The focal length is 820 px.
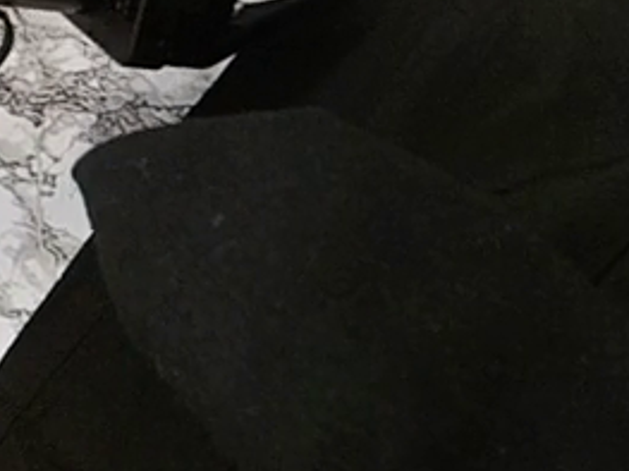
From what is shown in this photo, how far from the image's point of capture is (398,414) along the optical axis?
142 millimetres

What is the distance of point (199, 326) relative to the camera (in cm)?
15.7

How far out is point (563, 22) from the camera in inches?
12.70

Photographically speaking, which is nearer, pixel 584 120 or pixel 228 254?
pixel 228 254

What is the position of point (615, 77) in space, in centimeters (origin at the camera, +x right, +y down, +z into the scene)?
(11.8, -6.4, 30.7)

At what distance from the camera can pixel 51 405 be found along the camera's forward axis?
31.8 cm

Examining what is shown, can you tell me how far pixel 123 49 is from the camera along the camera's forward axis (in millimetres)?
239

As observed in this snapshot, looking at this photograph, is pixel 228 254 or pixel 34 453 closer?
pixel 228 254

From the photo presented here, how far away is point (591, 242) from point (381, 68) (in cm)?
11.4

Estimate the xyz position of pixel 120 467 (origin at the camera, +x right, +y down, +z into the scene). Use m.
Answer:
(-0.075, 0.086, 0.300)

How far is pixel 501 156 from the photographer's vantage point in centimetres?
31.1

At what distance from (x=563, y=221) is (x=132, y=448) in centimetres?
18.3

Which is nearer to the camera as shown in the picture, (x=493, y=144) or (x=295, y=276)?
(x=295, y=276)

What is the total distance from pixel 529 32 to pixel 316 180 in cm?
20.2

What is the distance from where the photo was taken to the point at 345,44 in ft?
1.123

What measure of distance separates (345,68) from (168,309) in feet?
0.661

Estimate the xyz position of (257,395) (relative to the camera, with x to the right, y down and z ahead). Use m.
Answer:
(-0.011, 0.029, 0.150)

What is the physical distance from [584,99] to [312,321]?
20.4 cm

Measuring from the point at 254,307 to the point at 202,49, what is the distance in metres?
0.127

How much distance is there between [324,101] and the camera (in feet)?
1.107

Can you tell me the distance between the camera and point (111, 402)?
0.311m
